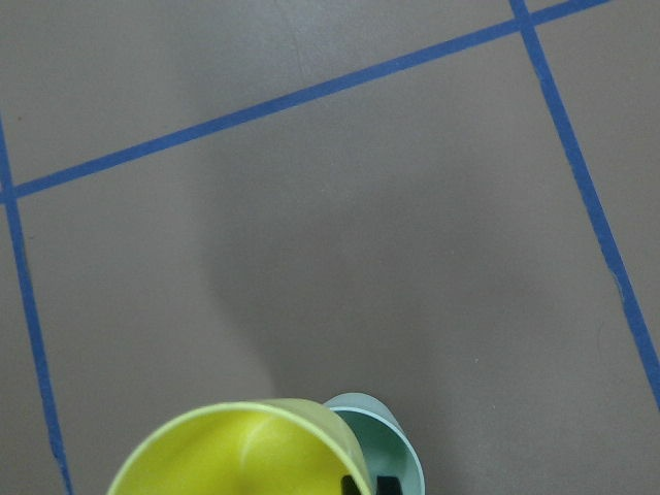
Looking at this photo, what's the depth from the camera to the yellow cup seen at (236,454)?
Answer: 21.5 cm, roughly.
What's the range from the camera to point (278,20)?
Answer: 36.6 cm or so.
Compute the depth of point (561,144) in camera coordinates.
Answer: Approximately 33.2 cm.
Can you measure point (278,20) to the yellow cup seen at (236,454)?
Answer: Just about 30.7 cm.
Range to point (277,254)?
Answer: I'd estimate 34.7 cm.
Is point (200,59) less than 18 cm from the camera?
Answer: no
